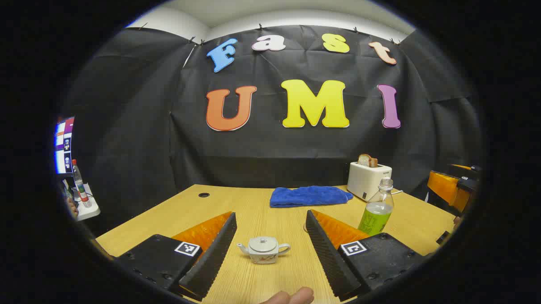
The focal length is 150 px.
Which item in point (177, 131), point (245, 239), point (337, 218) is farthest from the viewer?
point (177, 131)

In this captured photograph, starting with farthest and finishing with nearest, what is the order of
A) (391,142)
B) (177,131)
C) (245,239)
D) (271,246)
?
(177,131)
(391,142)
(245,239)
(271,246)

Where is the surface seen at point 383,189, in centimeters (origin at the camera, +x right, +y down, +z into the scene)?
(20.5, 7.6, 19.1)

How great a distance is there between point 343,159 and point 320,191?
0.240 meters

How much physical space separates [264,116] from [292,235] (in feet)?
2.018

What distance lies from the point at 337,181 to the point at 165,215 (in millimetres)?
793

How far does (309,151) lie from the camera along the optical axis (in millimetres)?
681

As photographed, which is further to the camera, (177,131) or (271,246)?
(177,131)

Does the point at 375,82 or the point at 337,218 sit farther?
the point at 375,82

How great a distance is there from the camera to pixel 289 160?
0.690 meters

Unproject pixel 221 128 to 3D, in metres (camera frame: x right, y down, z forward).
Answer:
(-0.263, -0.148, 0.735)

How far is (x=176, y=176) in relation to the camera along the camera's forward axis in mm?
756

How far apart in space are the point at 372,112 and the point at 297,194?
0.630 meters

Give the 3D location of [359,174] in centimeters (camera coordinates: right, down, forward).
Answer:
(37.6, 10.3, 51.2)

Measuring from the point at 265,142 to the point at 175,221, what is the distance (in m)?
0.554

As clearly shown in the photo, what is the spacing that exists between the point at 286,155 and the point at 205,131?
0.474 meters

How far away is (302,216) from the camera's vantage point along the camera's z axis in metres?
0.420

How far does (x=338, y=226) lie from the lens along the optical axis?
3.93 inches

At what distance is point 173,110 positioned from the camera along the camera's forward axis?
741 millimetres

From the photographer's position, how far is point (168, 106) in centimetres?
71.6

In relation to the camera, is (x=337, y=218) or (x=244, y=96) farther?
(x=244, y=96)

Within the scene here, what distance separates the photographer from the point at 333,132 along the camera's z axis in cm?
66.3

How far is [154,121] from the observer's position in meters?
0.635
